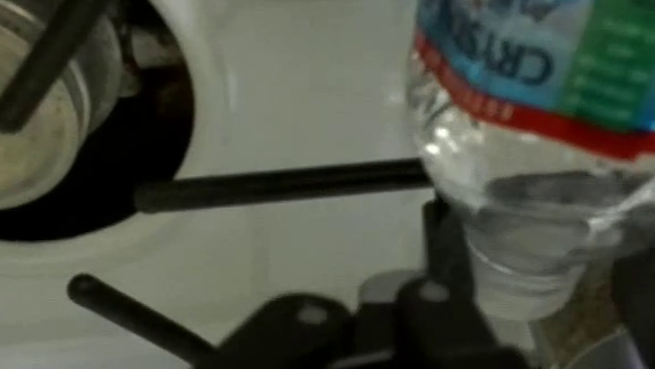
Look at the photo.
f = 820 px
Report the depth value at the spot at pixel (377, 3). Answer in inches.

8.2 in.

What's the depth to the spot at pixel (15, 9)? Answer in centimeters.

19.9 cm.

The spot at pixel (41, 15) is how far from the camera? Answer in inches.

8.0 in.

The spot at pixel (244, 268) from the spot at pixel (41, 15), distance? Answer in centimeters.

10.1 cm.

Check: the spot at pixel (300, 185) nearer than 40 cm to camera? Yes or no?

Yes.

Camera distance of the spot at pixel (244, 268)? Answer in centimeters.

26.4 cm.

